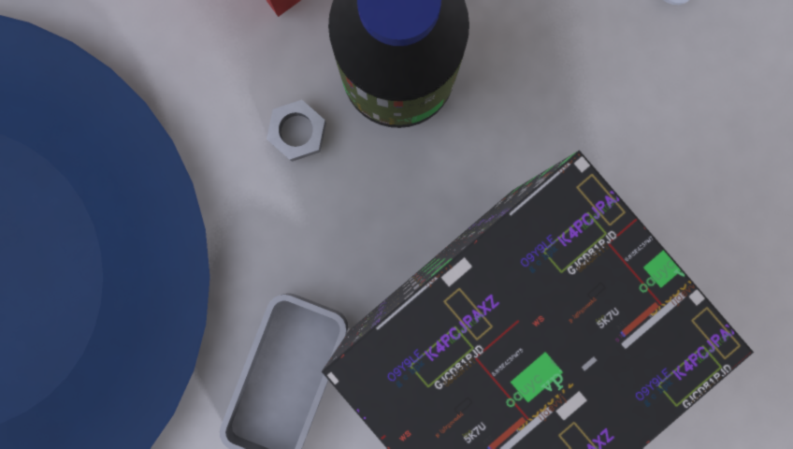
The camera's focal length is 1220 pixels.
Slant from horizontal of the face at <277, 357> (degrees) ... 0
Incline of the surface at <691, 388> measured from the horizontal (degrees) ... 0
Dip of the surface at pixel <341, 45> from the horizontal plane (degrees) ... 66
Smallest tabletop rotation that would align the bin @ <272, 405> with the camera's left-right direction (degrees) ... 69
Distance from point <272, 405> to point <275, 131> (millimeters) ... 133
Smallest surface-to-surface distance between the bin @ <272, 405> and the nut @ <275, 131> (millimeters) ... 65
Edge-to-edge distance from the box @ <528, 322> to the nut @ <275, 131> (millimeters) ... 76
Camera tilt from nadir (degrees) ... 2
